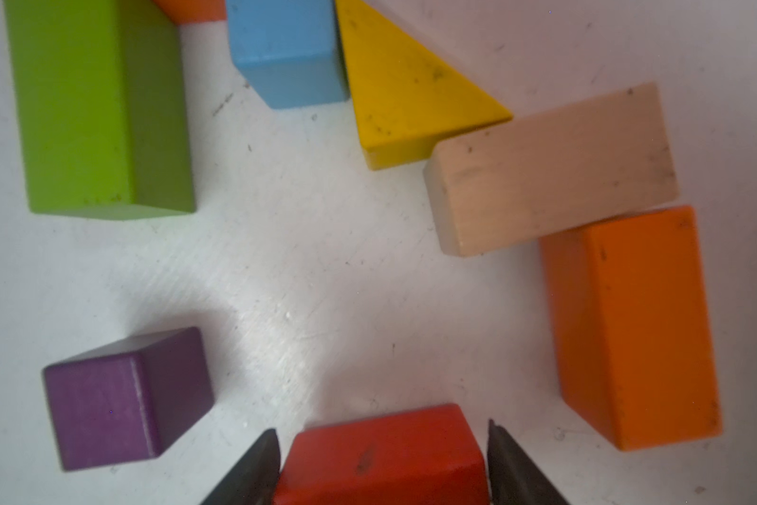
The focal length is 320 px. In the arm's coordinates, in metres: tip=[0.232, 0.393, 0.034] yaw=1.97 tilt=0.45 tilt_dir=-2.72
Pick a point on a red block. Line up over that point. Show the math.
Red block: at (380, 477)
Going straight down, the gripper lands at: (389, 446)
Gap right in the image ≈ -0.002 m
Gap up in the image ≈ 0.001 m
Image right, in the arm's axes = (cos(yaw), sin(yaw)) = (cos(1.97), sin(1.97)) = (-0.389, 0.921)
Image up, in the arm's axes = (-sin(yaw), cos(yaw)) = (-0.921, -0.389)
Move = gap right × image right + gap up × image up = -0.002 × (-0.389, 0.921) + 0.001 × (-0.921, -0.389) = (0.000, -0.002) m
Target = tip + move = (0.232, 0.393) + (0.000, -0.002) = (0.232, 0.391) m
Length of the move = √(0.000² + (-0.002)²) = 0.002 m
Lined up before moving (within 0.02 m)? 0.002 < 0.02, so yes
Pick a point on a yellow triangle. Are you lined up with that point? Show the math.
Yellow triangle: at (405, 78)
Going straight down, the gripper lands at: (389, 446)
Gap right in the image ≈ 0.003 m
Gap up in the image ≈ 0.097 m
Image right, in the arm's axes = (cos(yaw), sin(yaw)) = (cos(1.97), sin(1.97)) = (-0.389, 0.921)
Image up, in the arm's axes = (-sin(yaw), cos(yaw)) = (-0.921, -0.389)
Move = gap right × image right + gap up × image up = 0.003 × (-0.389, 0.921) + 0.097 × (-0.921, -0.389) = (-0.091, -0.035) m
Target = tip + move = (0.232, 0.393) + (-0.091, -0.035) = (0.141, 0.358) m
Length of the move = √((-0.091)² + (-0.035)²) = 0.097 m
Lined up (within 0.02 m)? 0.097 ≥ 0.02, so no
